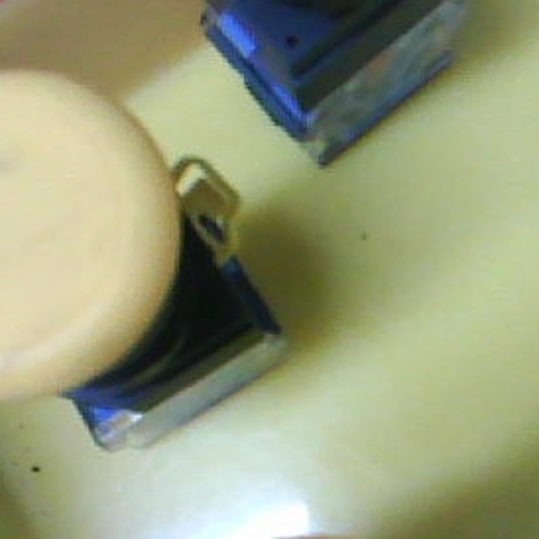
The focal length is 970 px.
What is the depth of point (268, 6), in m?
0.146
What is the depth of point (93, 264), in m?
0.106
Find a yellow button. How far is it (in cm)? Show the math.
Position in the image: (16, 223)
Endpoints: (14, 71), (14, 396)
Size in the image = 396 - 71 = 325 px
Physical size ≈ 3.7 cm
Distance from the camera = focal length × physical size / size in the image = 970 × 3.7 / 325 = 11.0 cm
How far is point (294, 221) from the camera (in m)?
0.183
